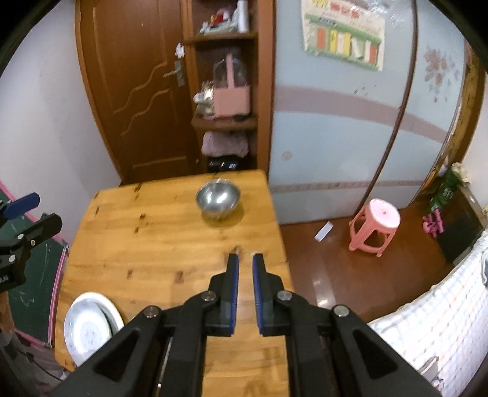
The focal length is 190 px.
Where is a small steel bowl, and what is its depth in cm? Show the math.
Pixel: (217, 199)
Edges: (201, 209), (237, 186)
Size in pixels = sqrt((237 - 201)^2 + (209 - 186)^2) = 43 px
Actual size: about 10.7 cm
Depth = focal length * actual size / size in pixels = 190 * 10.7 / 43 = 47.3 cm
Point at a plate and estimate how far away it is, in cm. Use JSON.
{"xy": [105, 305], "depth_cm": 29.8}
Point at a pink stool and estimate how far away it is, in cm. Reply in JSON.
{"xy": [380, 215], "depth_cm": 92.7}
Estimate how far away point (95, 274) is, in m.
0.363
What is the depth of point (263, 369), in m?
0.248
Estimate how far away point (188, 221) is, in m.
0.479
